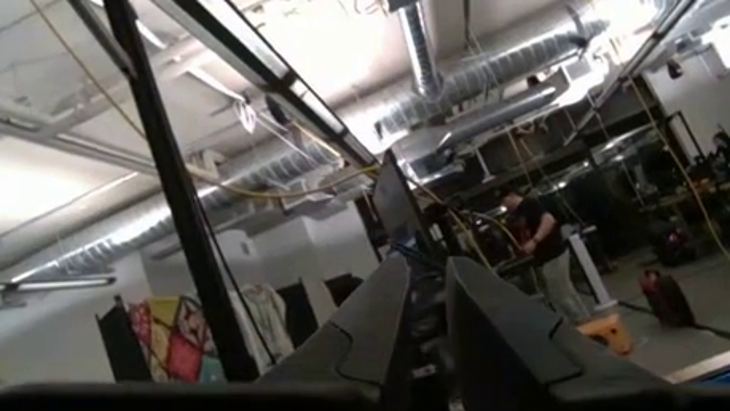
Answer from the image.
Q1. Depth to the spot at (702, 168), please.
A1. 4.915 metres

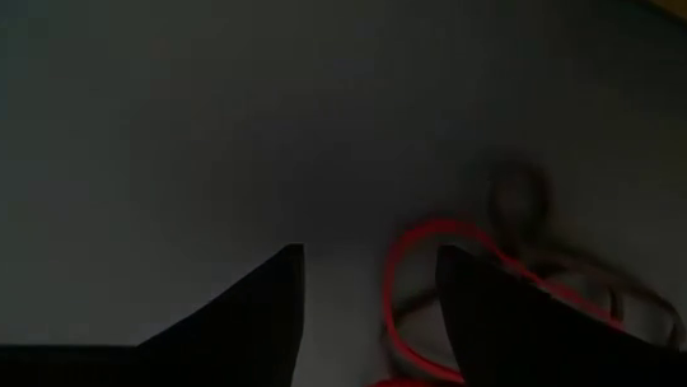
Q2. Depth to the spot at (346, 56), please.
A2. 0.097 metres

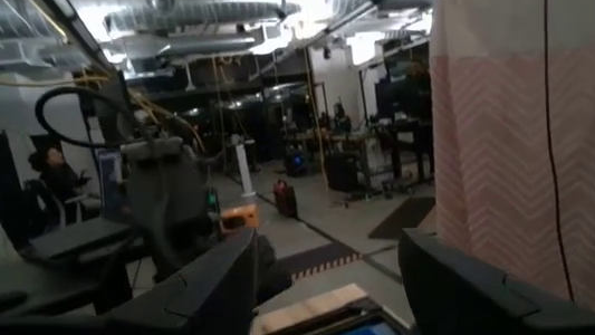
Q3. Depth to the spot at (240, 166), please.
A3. 5.625 metres

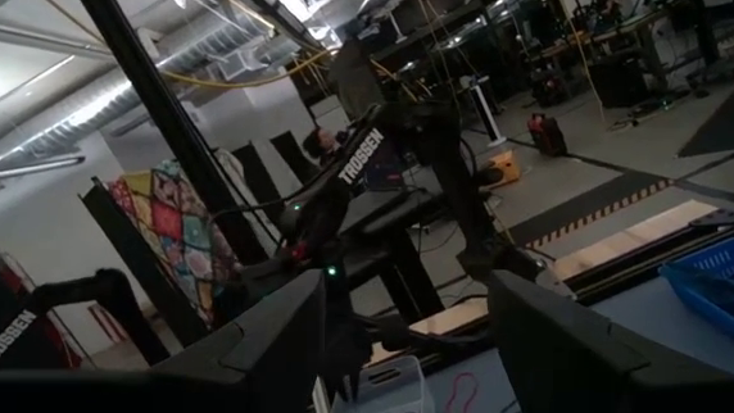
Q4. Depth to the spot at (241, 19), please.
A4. 4.307 metres

